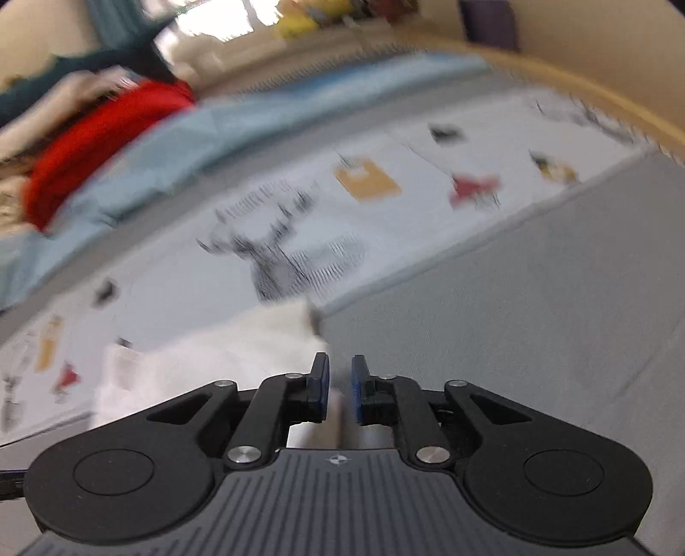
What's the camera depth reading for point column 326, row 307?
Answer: 0.294 m.
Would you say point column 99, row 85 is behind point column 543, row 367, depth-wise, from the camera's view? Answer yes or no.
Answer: Yes.
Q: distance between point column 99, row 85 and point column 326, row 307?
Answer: 0.950 m.
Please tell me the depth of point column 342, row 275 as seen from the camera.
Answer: 0.316 m.
